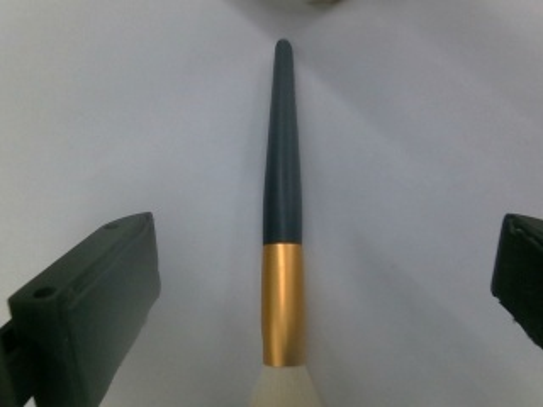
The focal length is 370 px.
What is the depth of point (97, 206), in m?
0.172
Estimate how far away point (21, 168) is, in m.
0.177
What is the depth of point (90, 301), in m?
0.065
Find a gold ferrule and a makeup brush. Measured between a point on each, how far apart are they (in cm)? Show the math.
Gold ferrule: pixel (282, 272), depth: about 14.5 cm
Makeup brush: pixel (285, 387), depth: about 15.3 cm
Gap in the image plane: about 5.0 cm
Depth gap = 15.3 - 14.5 = 0.8 cm
Straight-line distance = sqrt(gap in the image plane^2 + depth gap^2) = sqrt(5.0^2 + 0.8^2) = 5.1 cm
